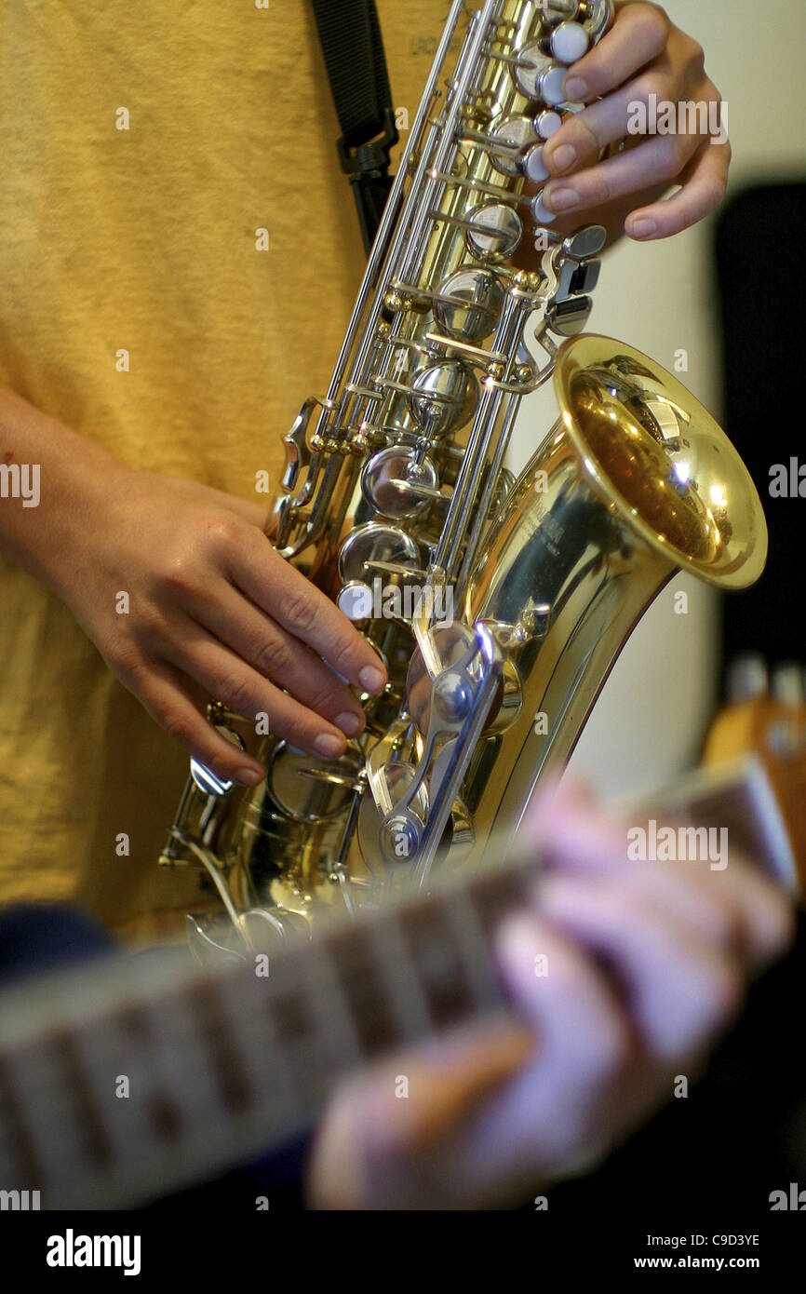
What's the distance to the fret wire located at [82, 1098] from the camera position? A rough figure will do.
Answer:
523 mm.
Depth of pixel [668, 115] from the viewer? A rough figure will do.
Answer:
746 mm.
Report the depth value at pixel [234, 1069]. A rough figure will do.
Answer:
556 mm.
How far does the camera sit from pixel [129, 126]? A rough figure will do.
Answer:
773 mm.
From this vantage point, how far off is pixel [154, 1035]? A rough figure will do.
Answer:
539 mm.
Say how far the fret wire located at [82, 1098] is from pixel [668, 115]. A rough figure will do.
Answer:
537 mm.
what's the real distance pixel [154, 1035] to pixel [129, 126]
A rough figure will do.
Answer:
474 mm.
